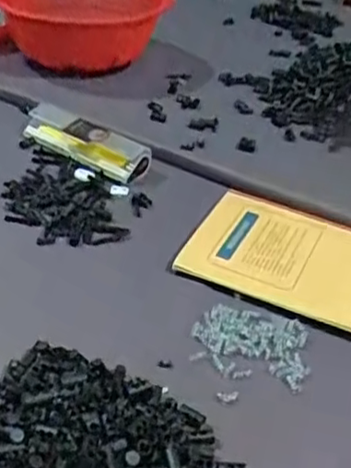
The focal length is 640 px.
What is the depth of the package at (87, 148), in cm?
70.8
